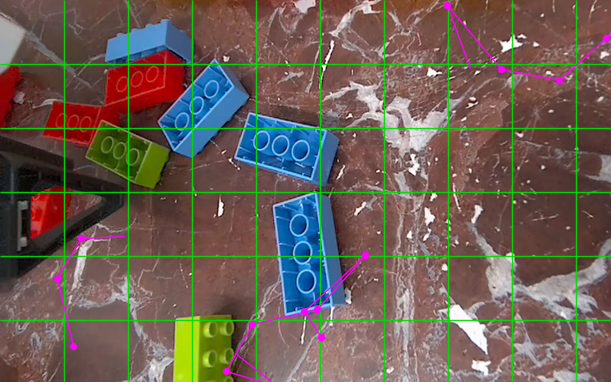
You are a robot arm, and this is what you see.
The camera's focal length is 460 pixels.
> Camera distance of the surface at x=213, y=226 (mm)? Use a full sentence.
Looking through the camera, the surface at x=213, y=226 is about 349 millimetres away.
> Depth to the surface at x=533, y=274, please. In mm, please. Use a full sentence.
Judging by eye, the surface at x=533, y=274 is 236 millimetres from the camera.
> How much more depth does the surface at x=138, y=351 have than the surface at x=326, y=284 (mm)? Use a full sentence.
The difference in camera distance, the surface at x=138, y=351 minus the surface at x=326, y=284, is 79 millimetres.
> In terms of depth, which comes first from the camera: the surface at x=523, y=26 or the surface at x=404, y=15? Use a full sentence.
Of the two, the surface at x=523, y=26 and the surface at x=404, y=15, the one nearest the camera is the surface at x=523, y=26.
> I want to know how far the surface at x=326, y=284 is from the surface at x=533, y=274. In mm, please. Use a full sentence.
As the crow flies, the surface at x=326, y=284 to the surface at x=533, y=274 is 118 millimetres.
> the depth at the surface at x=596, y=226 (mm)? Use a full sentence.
Judging by eye, the surface at x=596, y=226 is 224 millimetres from the camera.
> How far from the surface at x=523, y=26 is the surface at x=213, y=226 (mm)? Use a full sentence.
In the real scene, the surface at x=213, y=226 and the surface at x=523, y=26 are separated by 247 millimetres, point to point.
